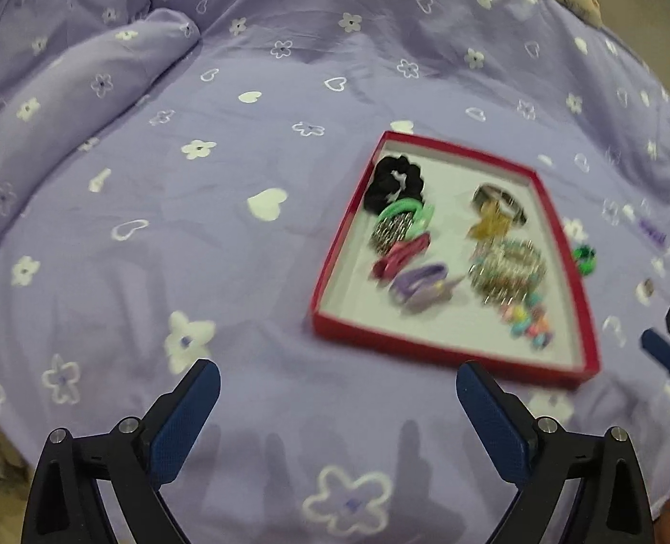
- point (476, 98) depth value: 432 mm
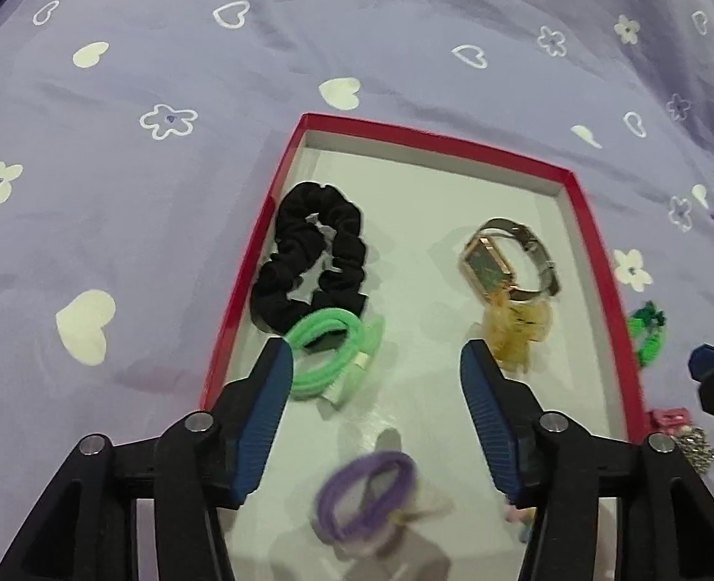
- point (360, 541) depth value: 143 mm
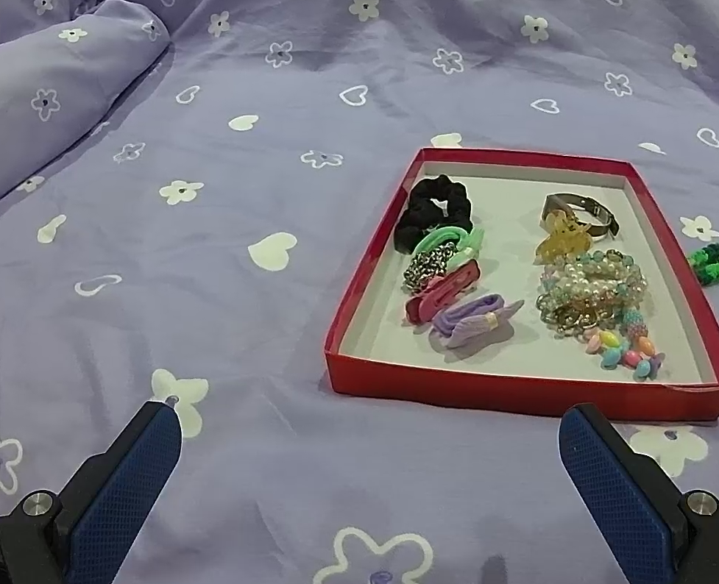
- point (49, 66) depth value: 451 mm
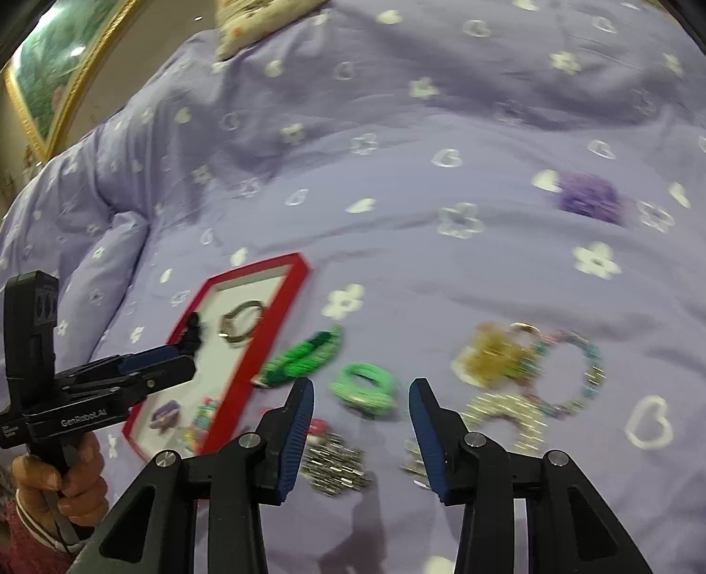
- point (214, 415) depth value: 211 mm
